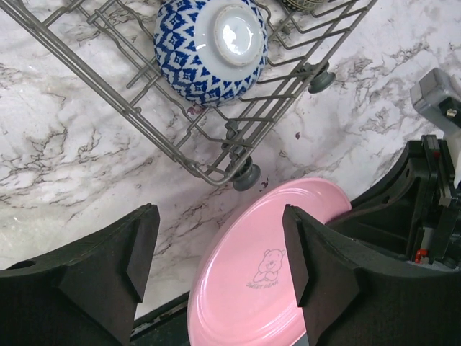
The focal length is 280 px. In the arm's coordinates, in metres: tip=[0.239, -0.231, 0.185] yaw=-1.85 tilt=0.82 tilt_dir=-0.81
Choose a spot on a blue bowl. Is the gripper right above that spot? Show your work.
Blue bowl: pixel (210, 42)
Going straight down, the gripper lands at: (148, 167)
Offset right in the picture ≈ 0.042 m
Offset up in the picture ≈ 0.113 m
Picture right, in the arm's axes = (cos(yaw), sin(yaw)) = (cos(-1.85), sin(-1.85)) = (-0.276, -0.961)
Picture up, in the arm's axes = (-sin(yaw), cos(yaw)) = (0.961, -0.276)
Move = offset right * picture right + offset up * picture up = 0.042 * (-0.276, -0.961) + 0.113 * (0.961, -0.276) = (0.097, -0.072) m
New position = tip + move = (0.239, -0.231) + (0.097, -0.072) = (0.336, -0.303) m
Distance to move = sqrt(0.097^2 + (-0.072)^2) = 0.121 m
Lined up (within 0.02 m)? 0.121 >= 0.02, so no
